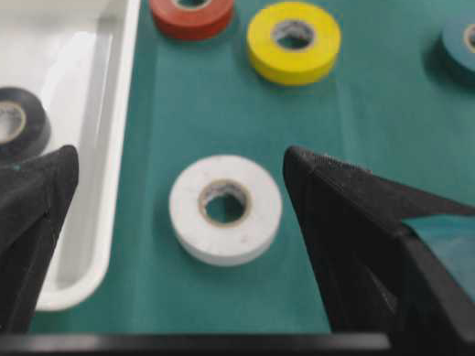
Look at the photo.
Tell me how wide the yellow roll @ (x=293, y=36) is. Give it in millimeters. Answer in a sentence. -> The yellow roll @ (x=293, y=36) is approximately 73 millimeters in width.
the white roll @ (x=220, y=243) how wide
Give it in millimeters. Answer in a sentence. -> The estimated width of the white roll @ (x=220, y=243) is 75 millimeters.
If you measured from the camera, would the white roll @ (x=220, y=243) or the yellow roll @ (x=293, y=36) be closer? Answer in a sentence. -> Between the white roll @ (x=220, y=243) and the yellow roll @ (x=293, y=36), the one that comes first in depth is the white roll.
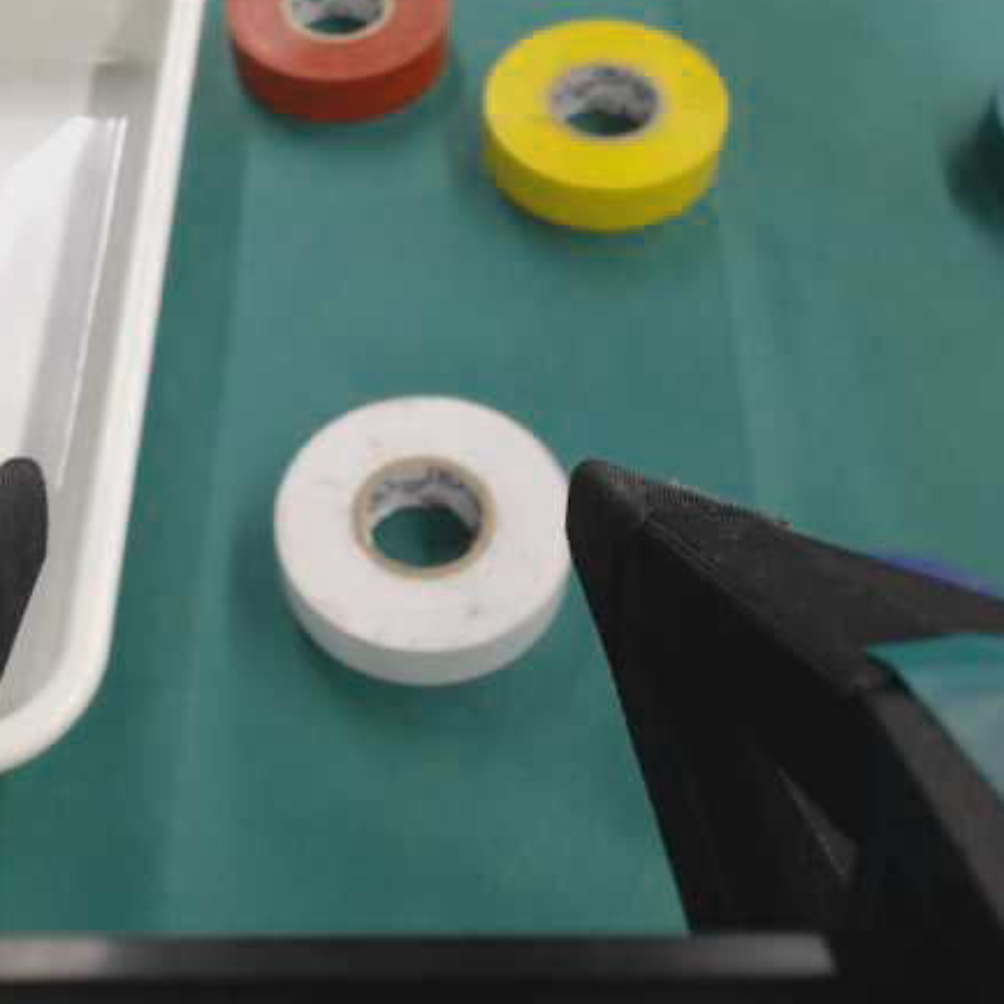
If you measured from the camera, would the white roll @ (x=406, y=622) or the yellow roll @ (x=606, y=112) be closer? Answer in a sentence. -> Between the white roll @ (x=406, y=622) and the yellow roll @ (x=606, y=112), the one that comes first in depth is the white roll.
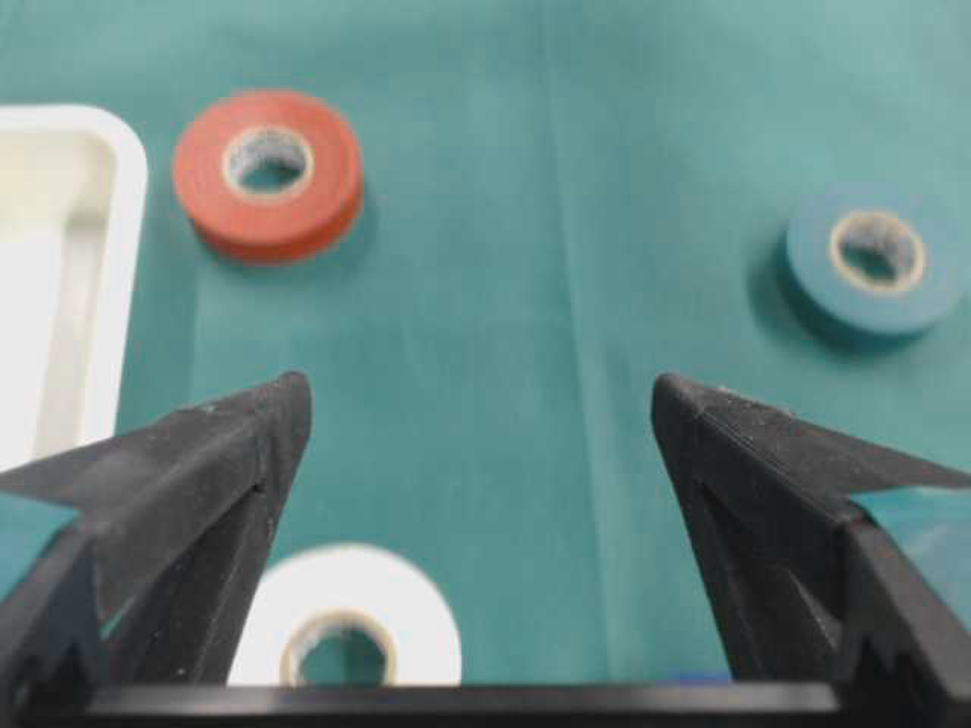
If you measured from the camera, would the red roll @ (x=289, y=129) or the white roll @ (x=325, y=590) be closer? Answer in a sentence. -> Between the red roll @ (x=289, y=129) and the white roll @ (x=325, y=590), the one that comes first in depth is the white roll.
